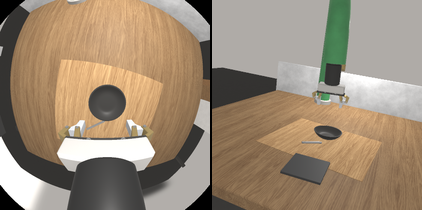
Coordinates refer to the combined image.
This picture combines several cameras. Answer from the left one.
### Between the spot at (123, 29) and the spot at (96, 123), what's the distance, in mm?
311 mm.

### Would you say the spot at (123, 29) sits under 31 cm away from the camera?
Yes.

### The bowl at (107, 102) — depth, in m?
0.228 m.

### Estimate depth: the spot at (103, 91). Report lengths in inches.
8.6 in.

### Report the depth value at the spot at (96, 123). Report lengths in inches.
9.8 in.

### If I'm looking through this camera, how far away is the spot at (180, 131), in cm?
28.7 cm.

